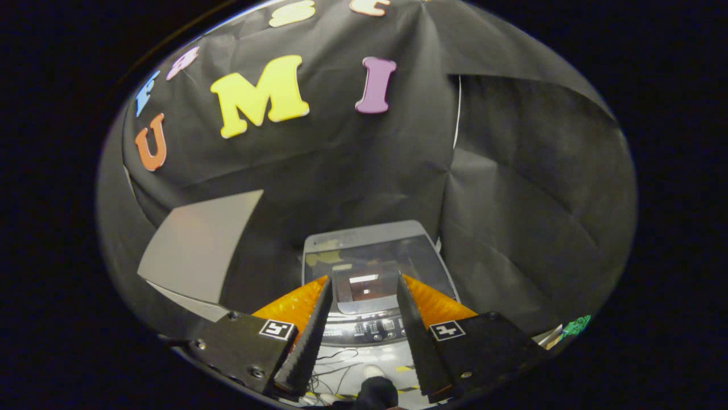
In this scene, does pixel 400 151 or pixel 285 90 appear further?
pixel 400 151

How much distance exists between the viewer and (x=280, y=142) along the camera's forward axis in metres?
0.360

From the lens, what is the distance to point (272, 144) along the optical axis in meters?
0.358

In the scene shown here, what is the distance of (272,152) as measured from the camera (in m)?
0.372

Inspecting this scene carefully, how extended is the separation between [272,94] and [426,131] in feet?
1.288

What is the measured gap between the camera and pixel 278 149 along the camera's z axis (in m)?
0.372

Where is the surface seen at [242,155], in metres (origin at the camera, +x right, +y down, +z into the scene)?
(-0.310, -0.147, 0.350)

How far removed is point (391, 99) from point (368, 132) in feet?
0.365

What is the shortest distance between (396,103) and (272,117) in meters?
0.286

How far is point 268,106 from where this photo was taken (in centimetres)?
28.5

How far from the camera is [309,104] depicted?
0.315 metres

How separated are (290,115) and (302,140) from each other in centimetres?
7.7

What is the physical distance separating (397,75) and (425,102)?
11.0cm

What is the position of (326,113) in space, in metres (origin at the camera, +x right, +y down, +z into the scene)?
(-0.094, -0.237, 0.342)

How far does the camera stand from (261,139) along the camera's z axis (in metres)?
0.341

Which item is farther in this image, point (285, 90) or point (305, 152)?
point (305, 152)

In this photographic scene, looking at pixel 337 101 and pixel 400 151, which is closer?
pixel 337 101

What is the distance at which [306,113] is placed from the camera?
329 mm

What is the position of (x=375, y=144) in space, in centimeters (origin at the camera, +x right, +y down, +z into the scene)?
(1.4, -17.9, 42.9)

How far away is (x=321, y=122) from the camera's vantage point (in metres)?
0.355

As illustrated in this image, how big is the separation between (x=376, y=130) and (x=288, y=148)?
0.213 meters
